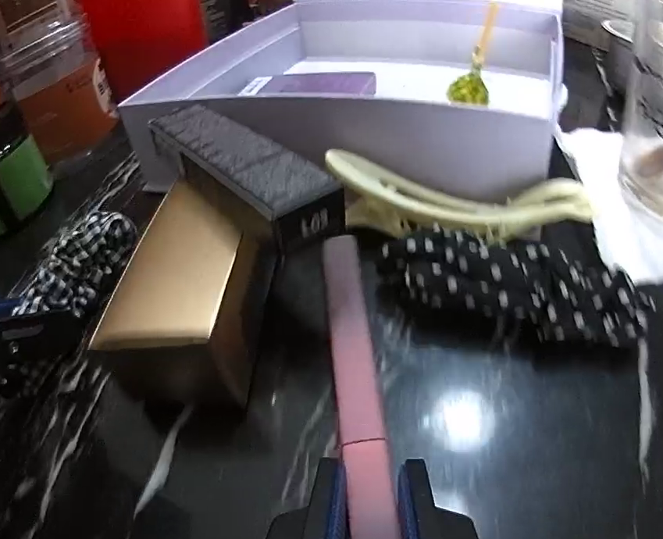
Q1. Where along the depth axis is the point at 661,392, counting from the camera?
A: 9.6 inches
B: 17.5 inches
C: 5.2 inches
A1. C: 5.2 inches

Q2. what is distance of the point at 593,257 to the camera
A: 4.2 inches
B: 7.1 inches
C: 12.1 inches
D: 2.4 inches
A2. B: 7.1 inches

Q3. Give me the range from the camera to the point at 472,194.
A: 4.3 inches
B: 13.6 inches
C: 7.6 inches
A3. C: 7.6 inches

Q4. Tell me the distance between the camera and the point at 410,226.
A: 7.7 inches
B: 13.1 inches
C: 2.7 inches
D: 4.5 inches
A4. A: 7.7 inches

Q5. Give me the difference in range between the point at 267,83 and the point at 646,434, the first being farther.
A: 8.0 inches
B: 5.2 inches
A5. A: 8.0 inches

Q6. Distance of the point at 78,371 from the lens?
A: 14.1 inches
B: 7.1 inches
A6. B: 7.1 inches

